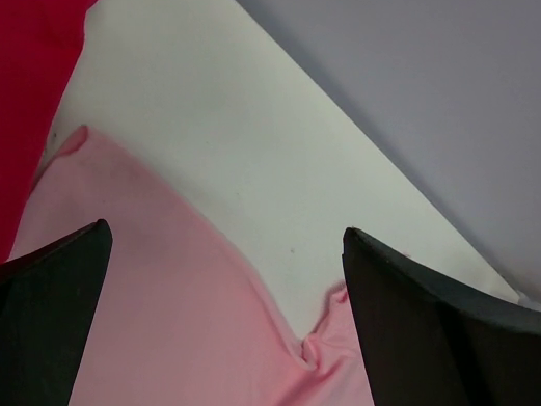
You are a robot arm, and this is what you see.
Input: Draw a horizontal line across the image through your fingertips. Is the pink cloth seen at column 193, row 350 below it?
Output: Yes.
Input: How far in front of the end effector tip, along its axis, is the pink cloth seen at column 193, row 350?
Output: 0.033 meters.
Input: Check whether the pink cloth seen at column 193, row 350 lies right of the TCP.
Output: No.
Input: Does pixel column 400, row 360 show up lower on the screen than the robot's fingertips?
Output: Yes.
